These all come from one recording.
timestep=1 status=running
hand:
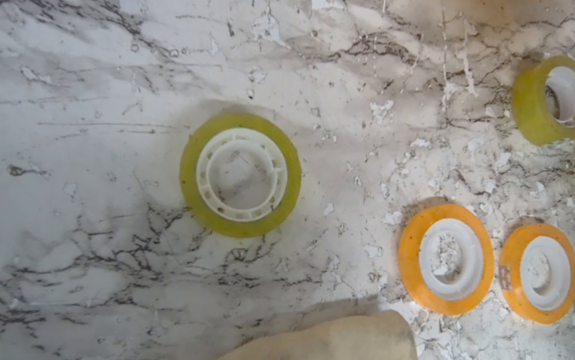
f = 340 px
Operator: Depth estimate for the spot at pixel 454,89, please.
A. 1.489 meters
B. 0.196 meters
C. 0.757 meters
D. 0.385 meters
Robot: B. 0.196 meters
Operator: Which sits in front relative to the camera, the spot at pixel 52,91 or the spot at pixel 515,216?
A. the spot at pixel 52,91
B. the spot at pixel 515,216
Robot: A. the spot at pixel 52,91
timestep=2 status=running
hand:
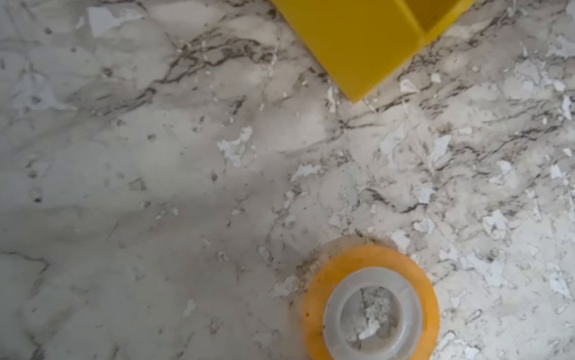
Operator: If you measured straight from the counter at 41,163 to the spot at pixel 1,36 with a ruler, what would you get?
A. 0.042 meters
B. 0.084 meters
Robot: A. 0.042 meters
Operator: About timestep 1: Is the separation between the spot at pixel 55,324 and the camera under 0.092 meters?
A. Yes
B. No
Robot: B. No
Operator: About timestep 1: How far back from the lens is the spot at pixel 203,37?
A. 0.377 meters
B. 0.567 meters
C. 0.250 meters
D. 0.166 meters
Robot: D. 0.166 meters
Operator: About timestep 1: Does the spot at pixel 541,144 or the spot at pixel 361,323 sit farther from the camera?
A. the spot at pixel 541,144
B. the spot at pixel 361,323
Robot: A. the spot at pixel 541,144
